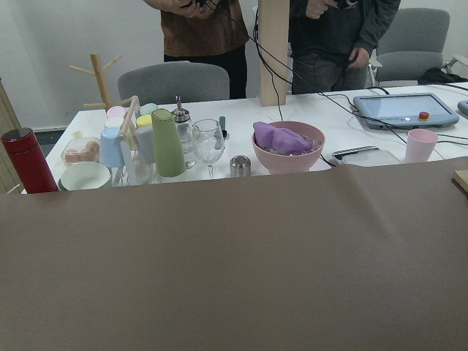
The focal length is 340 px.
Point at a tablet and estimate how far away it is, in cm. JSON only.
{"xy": [398, 110], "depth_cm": 117.2}
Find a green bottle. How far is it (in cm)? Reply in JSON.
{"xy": [168, 146], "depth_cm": 76.5}
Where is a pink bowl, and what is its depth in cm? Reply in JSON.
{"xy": [276, 164], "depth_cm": 86.1}
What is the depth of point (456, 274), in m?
0.529
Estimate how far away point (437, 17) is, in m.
2.044
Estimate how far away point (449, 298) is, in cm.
49.5
